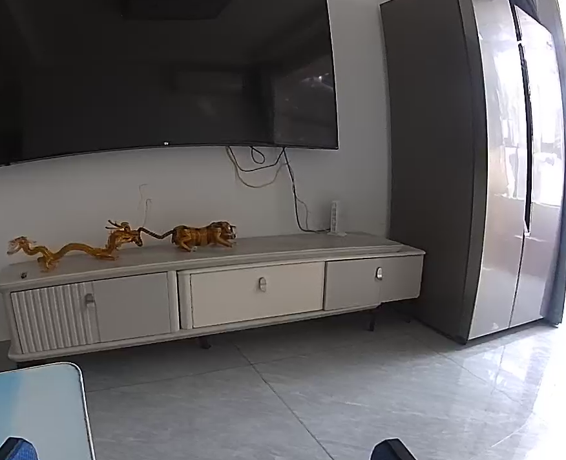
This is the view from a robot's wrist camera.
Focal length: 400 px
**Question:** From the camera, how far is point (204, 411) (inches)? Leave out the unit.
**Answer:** 43.3

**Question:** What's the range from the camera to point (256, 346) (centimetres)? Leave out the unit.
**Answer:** 157.9

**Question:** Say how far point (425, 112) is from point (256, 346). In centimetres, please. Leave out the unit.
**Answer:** 137.7

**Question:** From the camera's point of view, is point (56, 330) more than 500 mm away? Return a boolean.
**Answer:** true

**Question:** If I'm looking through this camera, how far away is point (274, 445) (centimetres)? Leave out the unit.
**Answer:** 95.6

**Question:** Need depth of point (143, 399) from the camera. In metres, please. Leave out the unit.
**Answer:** 1.126

